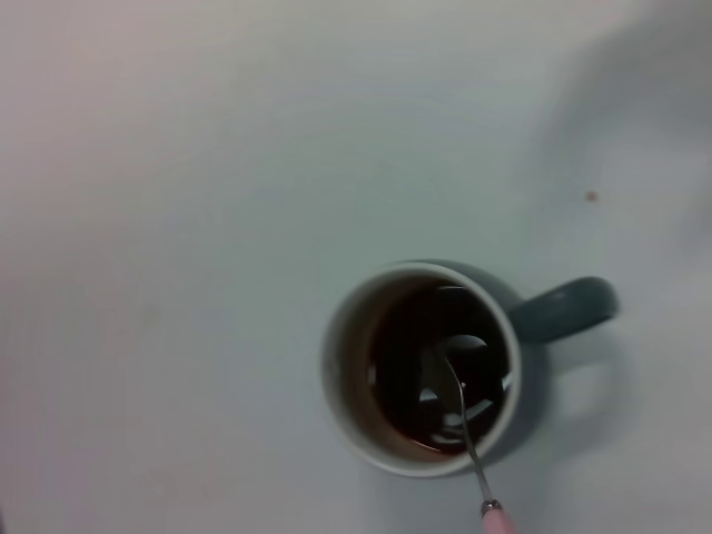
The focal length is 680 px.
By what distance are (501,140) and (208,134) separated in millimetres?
169

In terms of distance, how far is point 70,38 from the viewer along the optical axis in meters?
0.44

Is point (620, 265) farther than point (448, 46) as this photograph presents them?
No

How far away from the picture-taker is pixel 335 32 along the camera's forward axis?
0.38m

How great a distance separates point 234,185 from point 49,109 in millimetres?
147

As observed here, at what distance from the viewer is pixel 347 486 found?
1.133ft

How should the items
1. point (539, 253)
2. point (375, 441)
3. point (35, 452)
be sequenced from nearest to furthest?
point (375, 441), point (539, 253), point (35, 452)

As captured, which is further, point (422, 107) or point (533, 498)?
point (422, 107)

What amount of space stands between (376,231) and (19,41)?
285 millimetres

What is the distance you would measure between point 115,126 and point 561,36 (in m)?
0.26

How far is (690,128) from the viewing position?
0.31 meters

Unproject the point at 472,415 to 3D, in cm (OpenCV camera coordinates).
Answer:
(5.6, 6.7, 31.0)

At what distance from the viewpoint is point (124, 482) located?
390 mm

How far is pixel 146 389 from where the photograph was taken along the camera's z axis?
392mm

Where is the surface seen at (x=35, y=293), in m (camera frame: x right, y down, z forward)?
(-0.195, 0.015, 0.427)

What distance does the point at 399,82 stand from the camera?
0.36 m

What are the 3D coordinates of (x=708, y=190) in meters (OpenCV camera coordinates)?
(0.160, -0.035, 0.305)

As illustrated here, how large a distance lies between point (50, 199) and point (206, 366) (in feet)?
0.51

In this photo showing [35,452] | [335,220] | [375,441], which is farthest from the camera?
[35,452]

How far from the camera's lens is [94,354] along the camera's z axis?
407mm

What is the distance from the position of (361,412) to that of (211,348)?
0.393 feet

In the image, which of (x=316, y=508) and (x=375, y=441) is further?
(x=316, y=508)

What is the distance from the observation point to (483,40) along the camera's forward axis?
348 millimetres
